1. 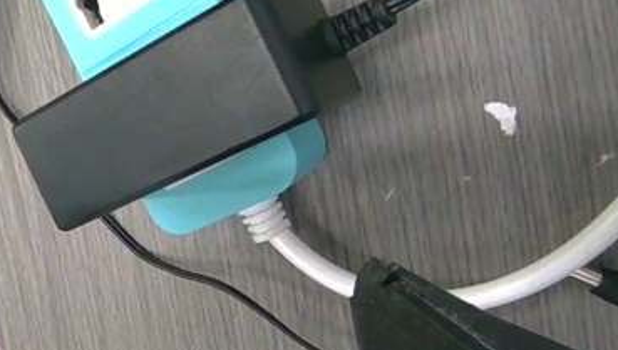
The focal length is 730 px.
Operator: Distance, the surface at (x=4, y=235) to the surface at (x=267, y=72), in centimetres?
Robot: 15.8
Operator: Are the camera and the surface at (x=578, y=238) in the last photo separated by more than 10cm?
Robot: Yes
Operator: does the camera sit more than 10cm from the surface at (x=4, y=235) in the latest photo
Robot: Yes
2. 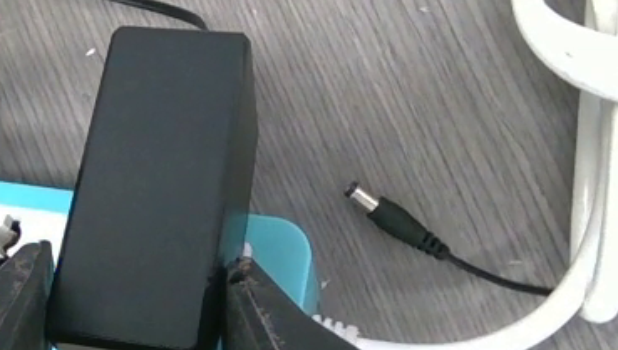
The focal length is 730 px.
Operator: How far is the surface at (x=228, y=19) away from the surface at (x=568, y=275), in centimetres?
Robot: 12.2
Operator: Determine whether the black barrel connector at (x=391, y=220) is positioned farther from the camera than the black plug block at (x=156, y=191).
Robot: Yes
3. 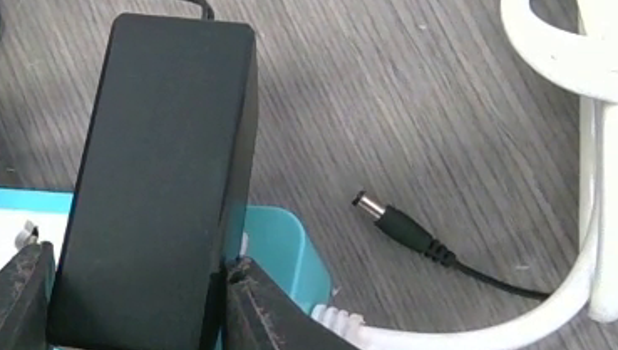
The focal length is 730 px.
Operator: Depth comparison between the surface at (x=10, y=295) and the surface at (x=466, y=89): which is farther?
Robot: surface at (x=466, y=89)
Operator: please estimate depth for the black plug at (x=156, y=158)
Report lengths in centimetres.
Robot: 13.7
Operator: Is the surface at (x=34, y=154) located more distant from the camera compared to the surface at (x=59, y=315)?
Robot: Yes
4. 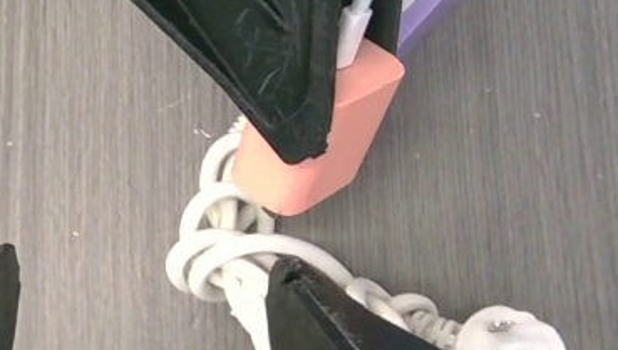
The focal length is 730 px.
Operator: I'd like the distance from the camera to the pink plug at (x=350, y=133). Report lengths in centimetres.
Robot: 21.3
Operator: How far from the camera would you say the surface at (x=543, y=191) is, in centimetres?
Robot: 31.0
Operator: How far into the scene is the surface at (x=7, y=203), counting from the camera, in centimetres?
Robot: 31.1
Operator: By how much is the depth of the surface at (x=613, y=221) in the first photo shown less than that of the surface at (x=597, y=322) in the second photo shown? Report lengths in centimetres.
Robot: 3.6
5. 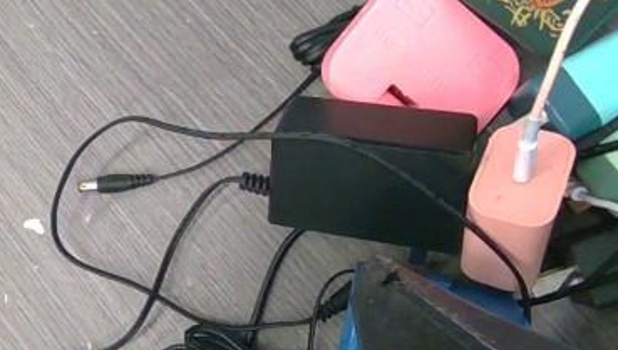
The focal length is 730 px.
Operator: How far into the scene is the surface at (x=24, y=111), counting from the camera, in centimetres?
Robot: 33.0
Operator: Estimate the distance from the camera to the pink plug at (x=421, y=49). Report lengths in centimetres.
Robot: 29.2
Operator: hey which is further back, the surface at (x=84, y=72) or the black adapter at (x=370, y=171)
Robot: surface at (x=84, y=72)
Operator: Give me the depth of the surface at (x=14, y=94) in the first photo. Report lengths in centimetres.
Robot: 24.6
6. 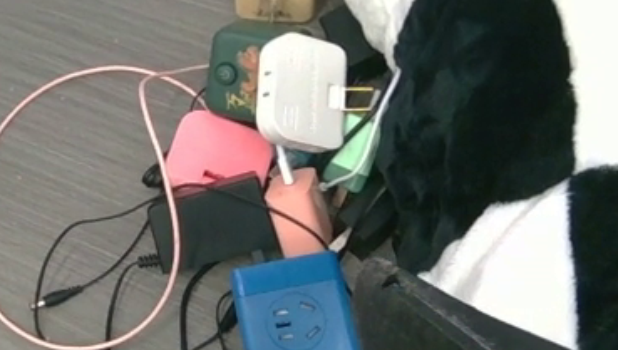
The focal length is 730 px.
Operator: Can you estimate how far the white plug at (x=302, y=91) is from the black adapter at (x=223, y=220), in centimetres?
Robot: 8.9
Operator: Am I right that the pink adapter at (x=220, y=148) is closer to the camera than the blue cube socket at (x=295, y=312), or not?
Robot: No
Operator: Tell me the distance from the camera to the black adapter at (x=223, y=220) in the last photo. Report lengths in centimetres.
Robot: 43.4
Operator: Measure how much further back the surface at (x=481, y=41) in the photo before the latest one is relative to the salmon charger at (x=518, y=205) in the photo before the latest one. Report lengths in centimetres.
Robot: 4.1
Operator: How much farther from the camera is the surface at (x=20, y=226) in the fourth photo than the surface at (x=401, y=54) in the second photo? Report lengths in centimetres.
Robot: 8.0
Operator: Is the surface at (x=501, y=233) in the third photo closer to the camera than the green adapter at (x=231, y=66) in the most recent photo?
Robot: Yes
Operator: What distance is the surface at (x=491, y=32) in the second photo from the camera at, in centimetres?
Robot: 23.0
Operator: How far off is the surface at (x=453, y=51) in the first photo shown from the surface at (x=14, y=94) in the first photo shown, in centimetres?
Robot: 14.7
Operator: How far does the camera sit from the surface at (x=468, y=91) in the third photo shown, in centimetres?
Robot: 24.0
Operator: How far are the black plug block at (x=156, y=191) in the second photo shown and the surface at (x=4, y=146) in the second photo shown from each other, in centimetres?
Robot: 11.7
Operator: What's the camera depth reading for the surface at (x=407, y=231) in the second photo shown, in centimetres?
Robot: 22.5
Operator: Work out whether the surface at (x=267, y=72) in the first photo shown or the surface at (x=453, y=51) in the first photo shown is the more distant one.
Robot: surface at (x=453, y=51) in the first photo shown
